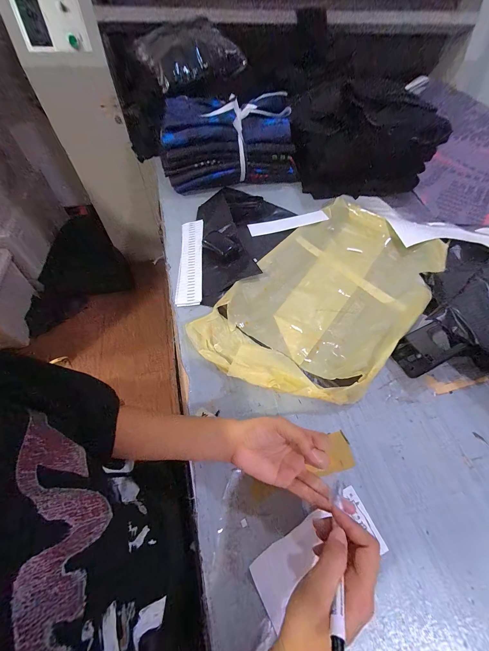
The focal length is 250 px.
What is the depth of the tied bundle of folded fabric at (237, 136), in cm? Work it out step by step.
Endpoints: (161, 146), (294, 147)
Actual size ≈ 35.7 cm
Apparent size = √((294 - 161)² + (147 - 146)²) = 133 px
Depth = focal length · actual size / apparent size = 250 · 35.7 / 133 = 67.1 cm
